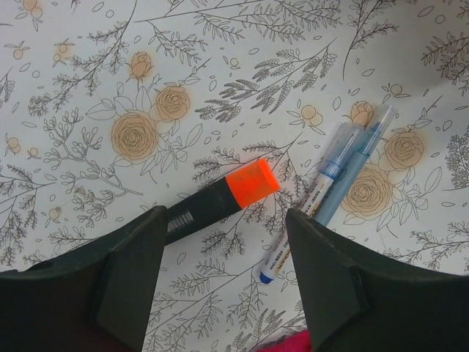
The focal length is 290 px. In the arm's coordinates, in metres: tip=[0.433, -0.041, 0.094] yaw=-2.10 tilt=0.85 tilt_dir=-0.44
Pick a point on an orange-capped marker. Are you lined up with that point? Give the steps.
Orange-capped marker: pixel (253, 182)
Going straight down, the gripper lands at: (235, 201)
Gap right in the picture ≈ 0.013 m
Gap up in the picture ≈ 0.013 m
Picture right, in the arm's axes = (cos(yaw), sin(yaw)) = (cos(-2.10), sin(-2.10)) = (-0.505, -0.863)
Picture up, in the arm's axes = (-sin(yaw), cos(yaw)) = (0.863, -0.505)
Move = gap right × picture right + gap up × picture up = 0.013 × (-0.505, -0.863) + 0.013 × (0.863, -0.505) = (0.005, -0.018) m
Target = tip + move = (0.433, -0.041) + (0.005, -0.018) = (0.438, -0.059) m
Distance to move = √(0.005² + (-0.018)²) = 0.019 m
Lined up (within 0.02 m)? 0.019 < 0.02, so yes
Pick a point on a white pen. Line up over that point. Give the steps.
White pen: pixel (349, 132)
Going straight down, the gripper lands at: (235, 201)
Gap right in the picture ≈ 0.081 m
Gap up in the picture ≈ 0.050 m
Picture right, in the arm's axes = (cos(yaw), sin(yaw)) = (cos(-2.10), sin(-2.10)) = (-0.505, -0.863)
Picture up, in the arm's axes = (-sin(yaw), cos(yaw)) = (0.863, -0.505)
Move = gap right × picture right + gap up × picture up = 0.081 × (-0.505, -0.863) + 0.050 × (0.863, -0.505) = (0.002, -0.095) m
Target = tip + move = (0.433, -0.041) + (0.002, -0.095) = (0.435, -0.136) m
Distance to move = √(0.002² + (-0.095)²) = 0.095 m
Lined up before moving (within 0.02 m)? 0.095 ≥ 0.02, so no
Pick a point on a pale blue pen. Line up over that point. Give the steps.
Pale blue pen: pixel (385, 113)
Going straight down, the gripper lands at: (235, 201)
Gap right in the picture ≈ 0.104 m
Gap up in the picture ≈ 0.063 m
Picture right, in the arm's axes = (cos(yaw), sin(yaw)) = (cos(-2.10), sin(-2.10)) = (-0.505, -0.863)
Picture up, in the arm's axes = (-sin(yaw), cos(yaw)) = (0.863, -0.505)
Move = gap right × picture right + gap up × picture up = 0.104 × (-0.505, -0.863) + 0.063 × (0.863, -0.505) = (0.002, -0.122) m
Target = tip + move = (0.433, -0.041) + (0.002, -0.122) = (0.435, -0.163) m
Distance to move = √(0.002² + (-0.122)²) = 0.122 m
Lined up before moving (within 0.02 m)? 0.122 ≥ 0.02, so no
